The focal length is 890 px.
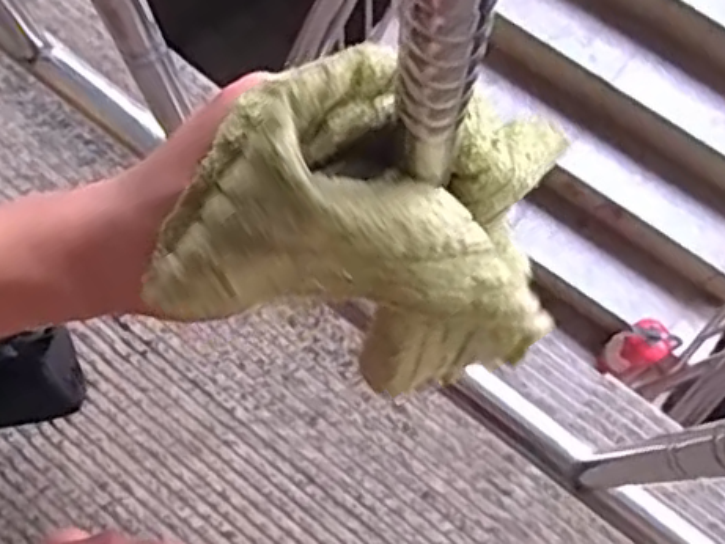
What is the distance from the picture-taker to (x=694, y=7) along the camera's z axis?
244.0 cm

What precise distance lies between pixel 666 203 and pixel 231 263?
103.13 inches

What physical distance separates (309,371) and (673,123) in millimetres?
2288

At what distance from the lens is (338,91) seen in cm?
23.9

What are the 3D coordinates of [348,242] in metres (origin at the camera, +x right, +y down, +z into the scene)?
(-0.004, -0.008, 0.231)

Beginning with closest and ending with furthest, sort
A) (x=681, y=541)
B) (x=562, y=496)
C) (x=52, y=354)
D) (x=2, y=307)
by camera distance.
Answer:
(x=2, y=307) < (x=52, y=354) < (x=681, y=541) < (x=562, y=496)

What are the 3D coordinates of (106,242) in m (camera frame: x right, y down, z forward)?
(-0.080, -0.009, 0.277)

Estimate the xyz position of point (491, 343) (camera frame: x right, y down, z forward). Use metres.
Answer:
(0.045, 0.025, 0.312)

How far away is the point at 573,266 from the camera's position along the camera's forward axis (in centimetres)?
286.3

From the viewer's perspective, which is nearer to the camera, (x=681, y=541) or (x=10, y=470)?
(x=681, y=541)

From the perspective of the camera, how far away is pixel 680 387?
8.140 feet

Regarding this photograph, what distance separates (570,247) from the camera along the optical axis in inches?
113.02

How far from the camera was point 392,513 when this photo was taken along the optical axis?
635 mm

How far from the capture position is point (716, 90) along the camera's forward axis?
2.583 metres

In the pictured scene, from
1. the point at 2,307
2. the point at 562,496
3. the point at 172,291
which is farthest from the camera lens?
the point at 562,496

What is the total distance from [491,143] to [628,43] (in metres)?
2.543

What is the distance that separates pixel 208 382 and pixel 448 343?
38.8 centimetres

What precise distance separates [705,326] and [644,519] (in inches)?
92.33

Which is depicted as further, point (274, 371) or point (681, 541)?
point (274, 371)

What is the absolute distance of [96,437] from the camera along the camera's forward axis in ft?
2.138

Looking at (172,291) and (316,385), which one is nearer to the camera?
(172,291)

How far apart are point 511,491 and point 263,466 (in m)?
0.180

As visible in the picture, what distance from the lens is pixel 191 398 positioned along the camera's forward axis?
0.657 meters
